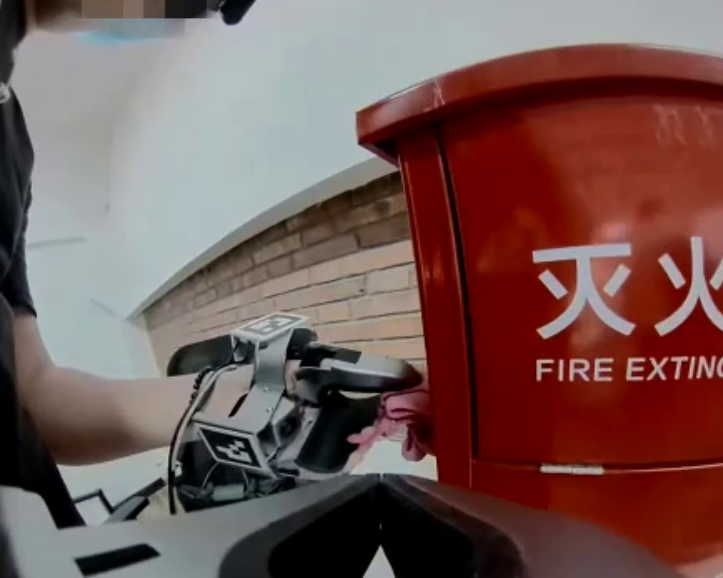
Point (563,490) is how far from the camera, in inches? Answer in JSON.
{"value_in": 3.5}
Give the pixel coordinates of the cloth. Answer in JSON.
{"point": [398, 420]}
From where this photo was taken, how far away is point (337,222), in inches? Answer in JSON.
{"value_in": 27.0}
